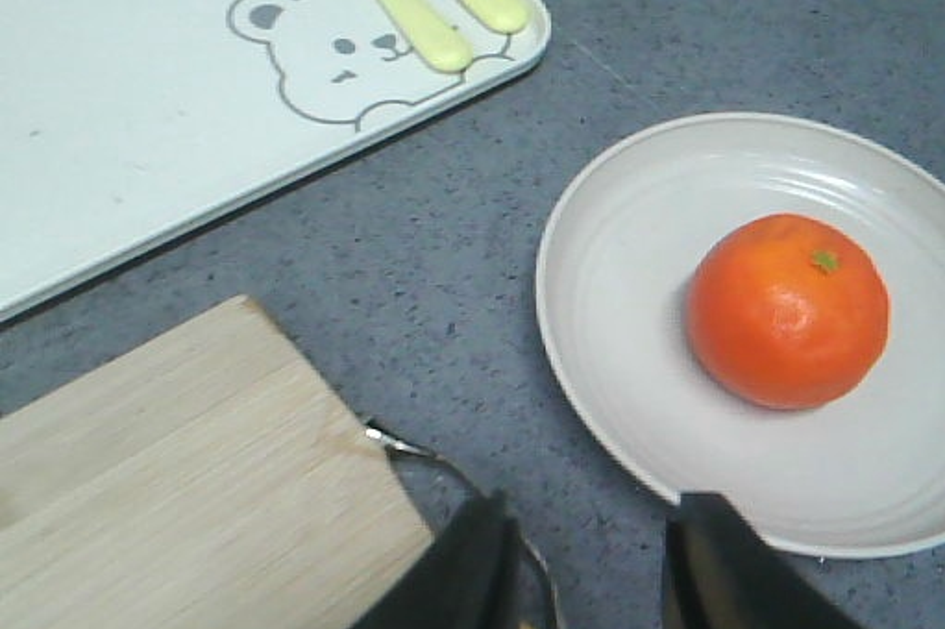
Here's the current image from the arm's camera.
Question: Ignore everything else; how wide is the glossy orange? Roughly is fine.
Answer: about 7 cm

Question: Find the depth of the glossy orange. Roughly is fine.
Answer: about 31 cm

